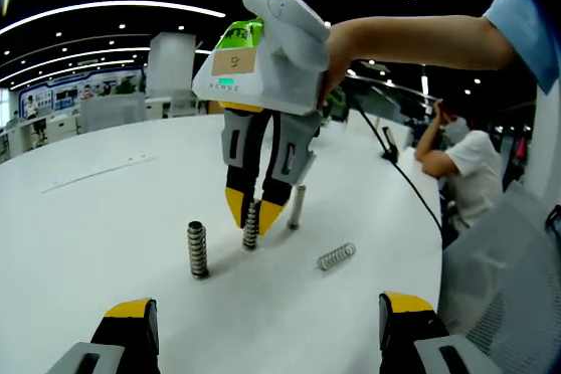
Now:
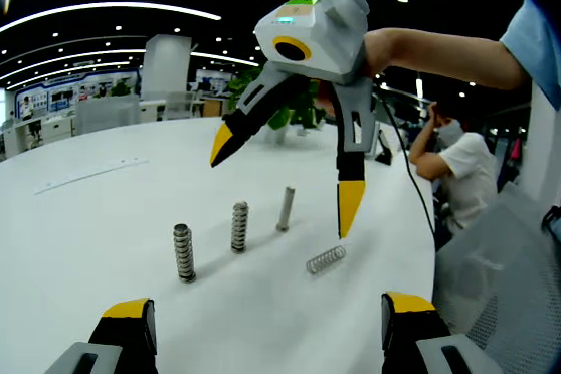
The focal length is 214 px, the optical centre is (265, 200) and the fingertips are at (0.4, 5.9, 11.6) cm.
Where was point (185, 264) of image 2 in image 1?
[198, 262]
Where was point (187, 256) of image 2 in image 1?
[200, 254]
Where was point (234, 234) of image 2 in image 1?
[246, 231]
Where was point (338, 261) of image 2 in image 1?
[348, 258]
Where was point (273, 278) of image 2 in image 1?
[283, 276]
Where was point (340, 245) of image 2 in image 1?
[350, 242]
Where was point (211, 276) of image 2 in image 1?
[223, 274]
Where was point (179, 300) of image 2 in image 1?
[190, 297]
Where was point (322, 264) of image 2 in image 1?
[332, 261]
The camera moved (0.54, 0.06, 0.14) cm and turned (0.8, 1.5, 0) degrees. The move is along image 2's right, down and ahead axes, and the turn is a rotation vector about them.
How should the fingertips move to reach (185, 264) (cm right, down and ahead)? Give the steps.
In image 1: (198, 262)
Lens distortion: small
Corrected for the turn = (198, 262) rotated by (-0.8, -1.5, 0) degrees = (192, 266)
Disparity in x = 192 - 185 = 7 px, too small to triangulate
Depth by eye ≈ 17.4 cm
Right of the camera ≈ -7.1 cm
Down from the camera ≈ 5.7 cm
From the fingertips = (right, down, depth) - fingertips = (-7.1, 5.7, 17.4) - (0.4, 5.9, 11.6) = (-7.5, -0.2, 5.8) cm
Between the fingers? no
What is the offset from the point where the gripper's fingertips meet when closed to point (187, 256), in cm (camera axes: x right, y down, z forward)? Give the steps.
In image 1: (200, 254)
Lens distortion: small
Corrected for the turn = (200, 254) rotated by (-0.8, -1.5, 0) degrees = (194, 258)
Disparity in x = 194 - 187 = 7 px, too small to triangulate
Depth by eye ≈ 17.2 cm
Right of the camera ≈ -6.7 cm
Down from the camera ≈ 4.9 cm
From the fingertips = (right, down, depth) - fingertips = (-6.7, 4.9, 17.2) - (0.4, 5.9, 11.6) = (-7.1, -1.0, 5.6) cm
Between the fingers? no
